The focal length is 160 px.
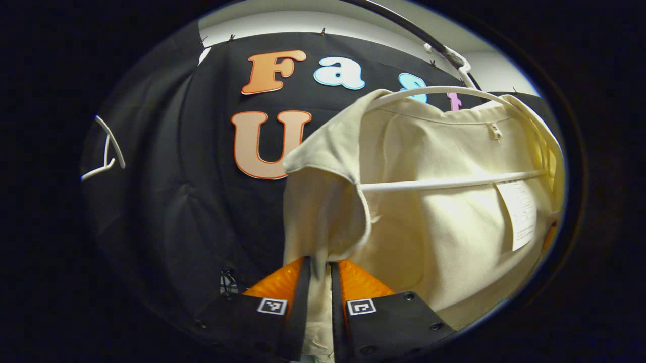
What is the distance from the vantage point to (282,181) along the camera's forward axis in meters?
0.649

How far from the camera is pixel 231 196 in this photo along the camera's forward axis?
0.648 m

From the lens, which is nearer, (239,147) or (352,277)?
(352,277)

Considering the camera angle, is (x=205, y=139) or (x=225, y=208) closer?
(x=205, y=139)

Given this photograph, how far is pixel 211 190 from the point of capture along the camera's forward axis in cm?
62.5

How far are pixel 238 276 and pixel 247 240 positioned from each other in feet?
1.058

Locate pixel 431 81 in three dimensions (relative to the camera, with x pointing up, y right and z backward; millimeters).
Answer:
(694, 659, -614)

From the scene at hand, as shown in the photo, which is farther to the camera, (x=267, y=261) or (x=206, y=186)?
(x=267, y=261)

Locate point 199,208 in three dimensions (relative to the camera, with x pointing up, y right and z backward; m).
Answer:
(-0.142, -0.579, -0.586)

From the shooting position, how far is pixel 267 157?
619 mm

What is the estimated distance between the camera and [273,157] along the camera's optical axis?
2.040 ft

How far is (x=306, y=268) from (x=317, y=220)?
50mm

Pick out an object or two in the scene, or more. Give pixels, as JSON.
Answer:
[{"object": "cream shirt", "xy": [429, 226]}]

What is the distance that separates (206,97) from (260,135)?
37.9 cm

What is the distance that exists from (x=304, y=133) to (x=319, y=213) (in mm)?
536

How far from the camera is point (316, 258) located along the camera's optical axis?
0.129 metres

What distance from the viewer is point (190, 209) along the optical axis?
0.540 m

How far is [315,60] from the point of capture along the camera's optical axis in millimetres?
555
